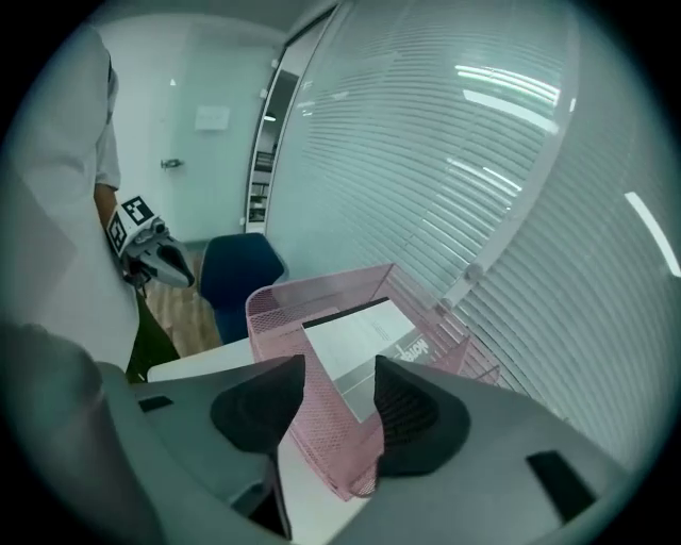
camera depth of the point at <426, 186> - 32.5 centimeters
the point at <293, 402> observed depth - 7.8 centimeters
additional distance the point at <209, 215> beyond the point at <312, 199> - 101.9 centimeters
